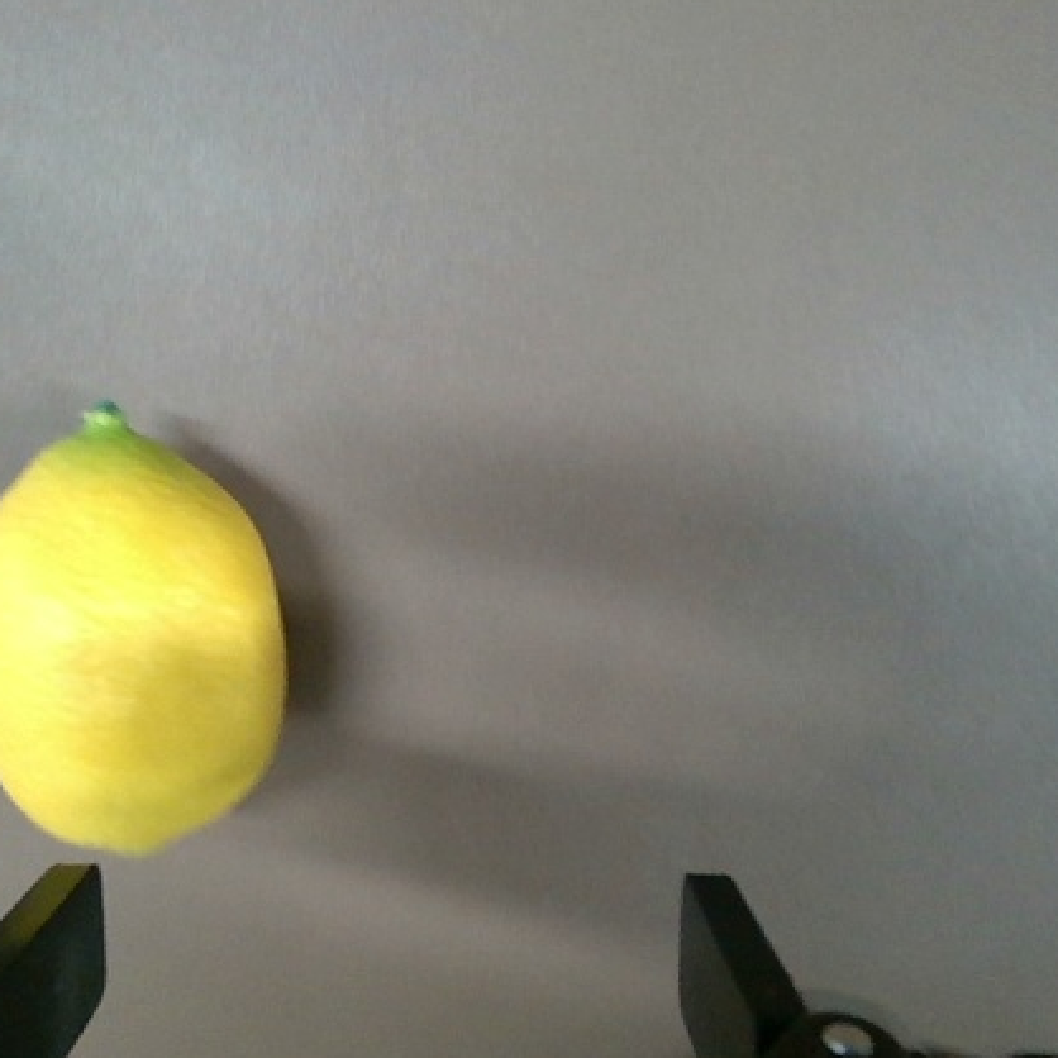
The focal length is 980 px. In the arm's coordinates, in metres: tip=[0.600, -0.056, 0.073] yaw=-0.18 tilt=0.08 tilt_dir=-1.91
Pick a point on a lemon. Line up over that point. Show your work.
Lemon: at (125, 634)
Spot straight below the gripper: (418, 750)
Gap right in the image ≈ -0.052 m
Gap up in the image ≈ 0.043 m
Image right, in the arm's axes = (cos(yaw), sin(yaw)) = (cos(-0.18), sin(-0.18)) = (0.984, -0.179)
Image up, in the arm's axes = (-sin(yaw), cos(yaw)) = (0.179, 0.984)
Move = gap right × image right + gap up × image up = -0.052 × (0.984, -0.179) + 0.043 × (0.179, 0.984) = (-0.043, 0.052) m
Target = tip + move = (0.600, -0.056) + (-0.043, 0.052) = (0.557, -0.004) m
Distance to move = √((-0.043)² + 0.052²) = 0.067 m
Lined up to begin with (within 0.02 m)? 0.067 ≥ 0.02, so no
